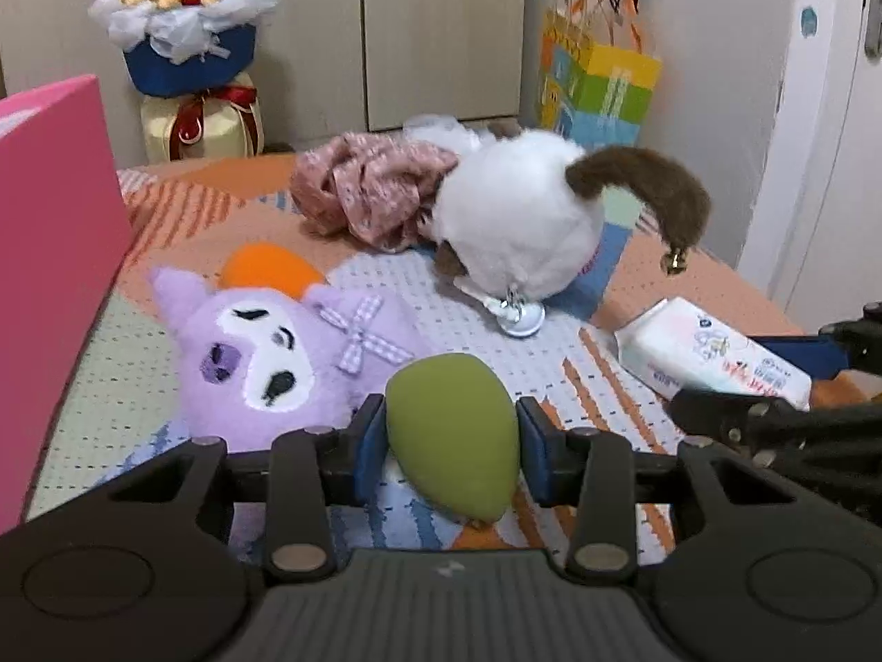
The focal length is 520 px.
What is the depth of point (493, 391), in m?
0.141
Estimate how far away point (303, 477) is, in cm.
8.4
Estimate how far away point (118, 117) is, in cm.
75.8
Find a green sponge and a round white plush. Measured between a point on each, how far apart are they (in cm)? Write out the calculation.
Green sponge: at (450, 414), depth ~ 13.6 cm
Round white plush: at (508, 211), depth ~ 19.9 cm
Offset across the image ~ 6.8 cm
Depth offset = 19.9 - 13.6 = 6.3 cm
Straight-line distance = sqrt(offset across the image**2 + depth offset**2) = sqrt(6.8**2 + 6.3**2) = 9.3 cm
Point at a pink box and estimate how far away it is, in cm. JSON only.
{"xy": [8, 227], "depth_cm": 14.4}
